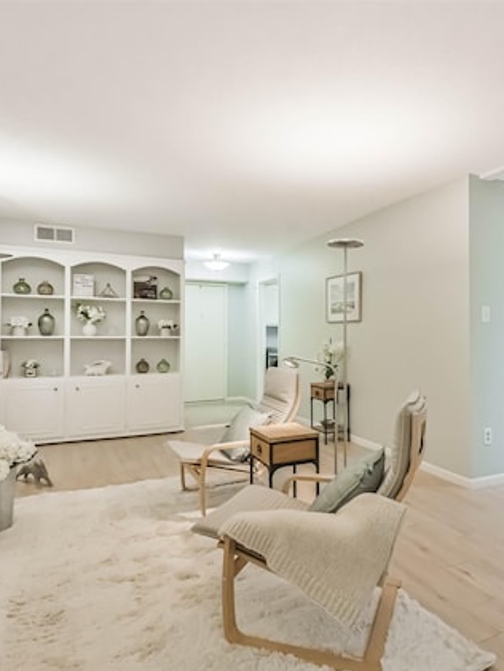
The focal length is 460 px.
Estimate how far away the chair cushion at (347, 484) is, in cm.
197.4
